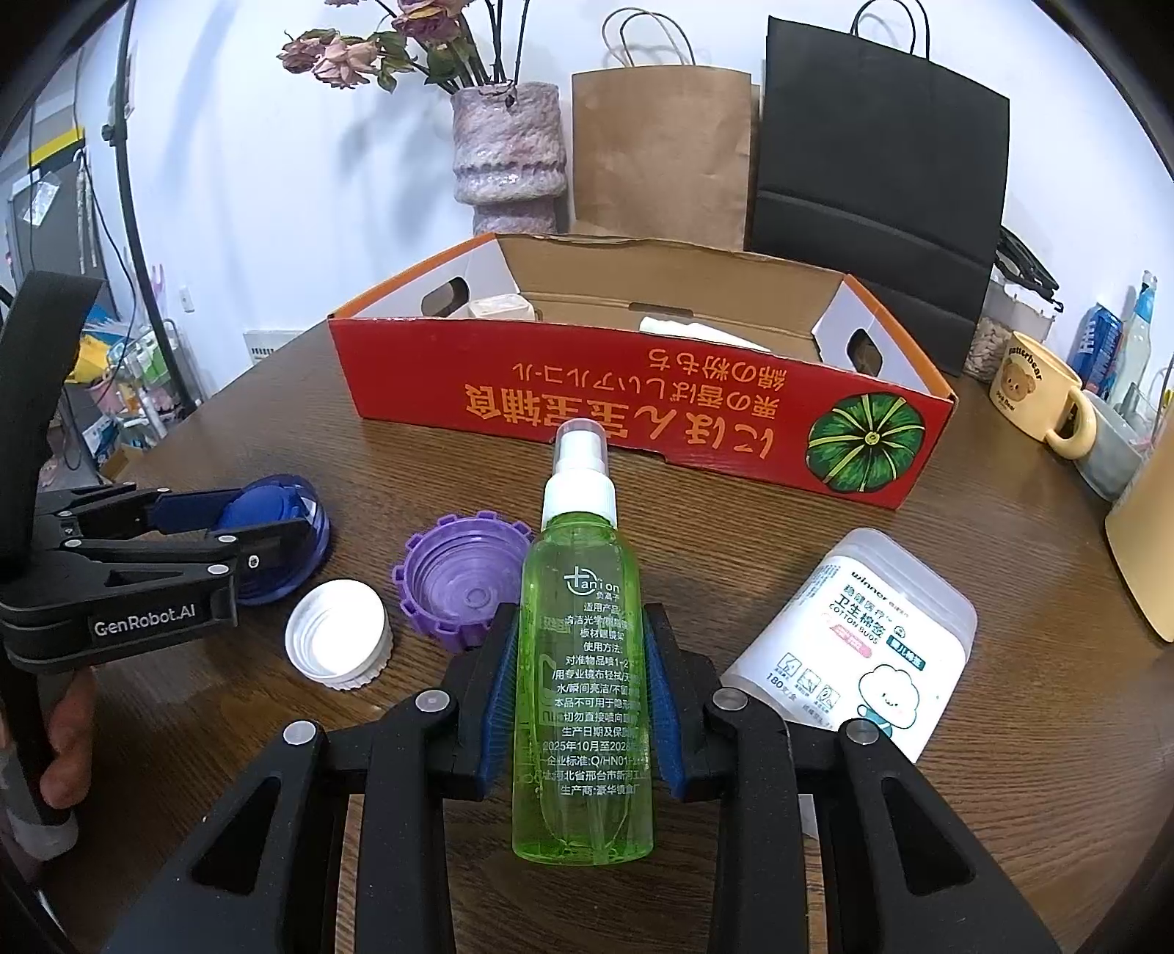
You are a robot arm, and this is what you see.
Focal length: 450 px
Input: After a top-bottom mirror of this image, would the part of the white cotton-bud box seen at <858, 638> sit in the left or right half? Format: JSON
Output: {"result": "right"}
Input: Consider two claims. First: the vase is farther from the lens than the white cap seen at <338, 635>. Second: the white cap seen at <338, 635> is farther from the lens than the vase. Which one is correct, the first claim or the second claim? Format: JSON
Output: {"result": "the first claim"}
Input: Which half, bottom or top, does the white cotton-bud box seen at <858, 638> occupy after the frame is given a three-quarter turn anticlockwise? Format: JSON
Output: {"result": "bottom"}
